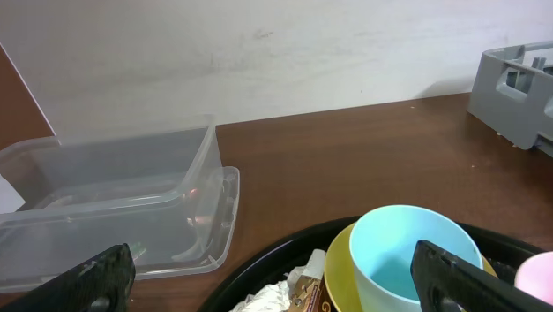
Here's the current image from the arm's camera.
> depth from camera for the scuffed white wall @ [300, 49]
552 millimetres.
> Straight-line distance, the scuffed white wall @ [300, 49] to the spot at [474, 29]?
326 millimetres.
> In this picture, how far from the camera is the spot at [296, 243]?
298 millimetres.
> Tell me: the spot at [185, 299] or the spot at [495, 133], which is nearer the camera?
The spot at [185, 299].
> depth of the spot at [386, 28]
532 millimetres.
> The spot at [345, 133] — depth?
515 millimetres.
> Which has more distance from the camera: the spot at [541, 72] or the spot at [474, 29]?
The spot at [474, 29].
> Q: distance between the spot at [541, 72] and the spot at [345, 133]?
272 millimetres.
